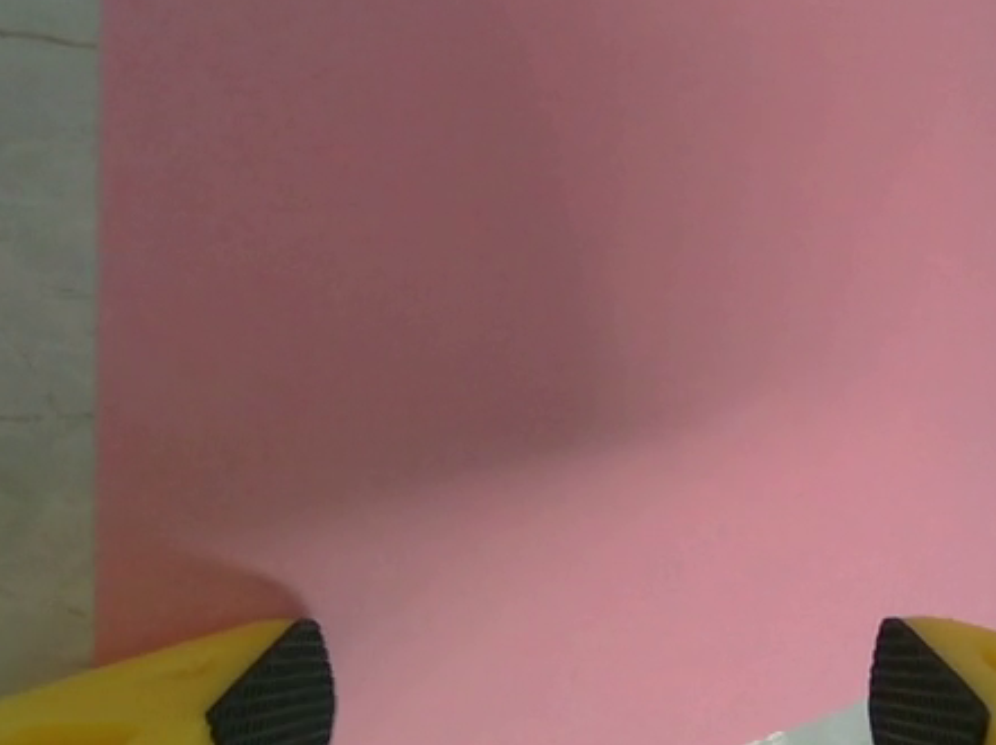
To point right at the pink paper sheet at <642, 190>, I need to shift 0.2 inches right and 1.7 inches up.
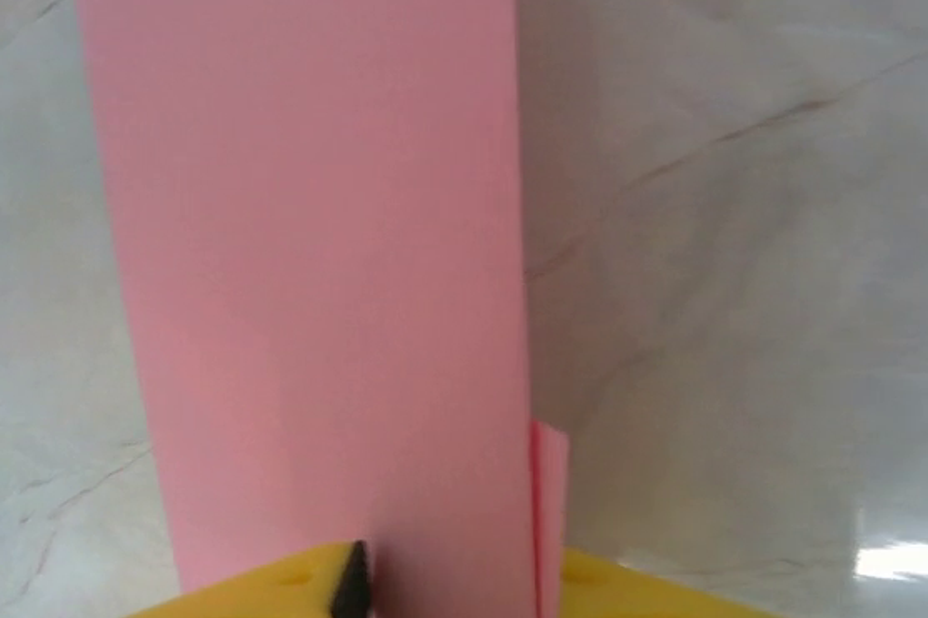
To point right at the pink paper at <304, 87>, I need to shift 0.7 inches left and 2.5 inches up.
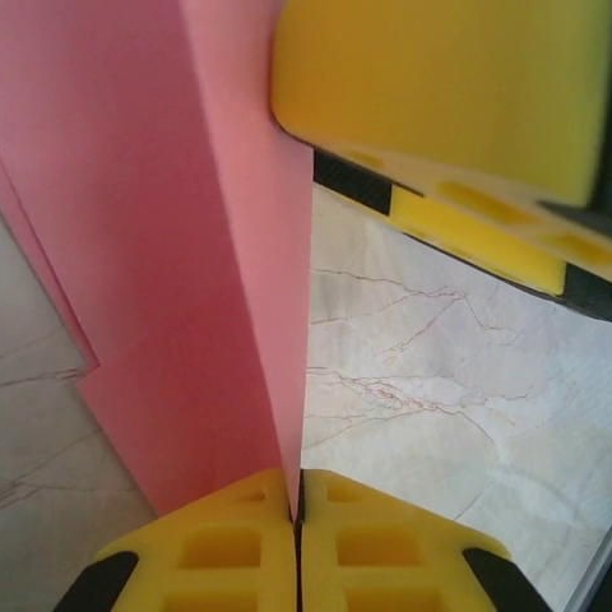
To point right at the pink paper at <161, 191>, I need to shift 0.8 inches left and 2.2 inches up.
